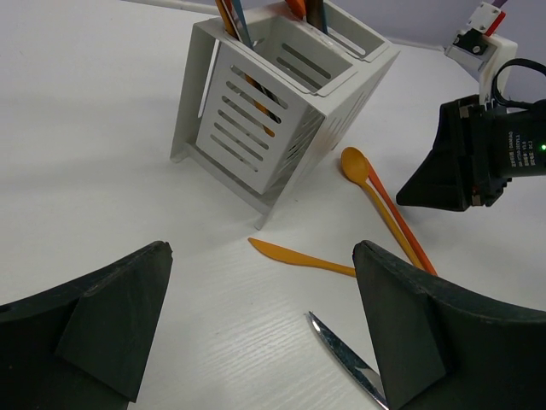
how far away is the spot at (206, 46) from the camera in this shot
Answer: 23.3 cm
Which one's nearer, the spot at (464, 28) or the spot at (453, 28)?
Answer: the spot at (464, 28)
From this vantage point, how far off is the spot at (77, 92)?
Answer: 31.4 cm
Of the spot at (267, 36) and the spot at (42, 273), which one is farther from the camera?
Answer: the spot at (267, 36)
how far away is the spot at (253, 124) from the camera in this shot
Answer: 24.8 cm
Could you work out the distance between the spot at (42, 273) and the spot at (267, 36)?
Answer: 24.1 cm
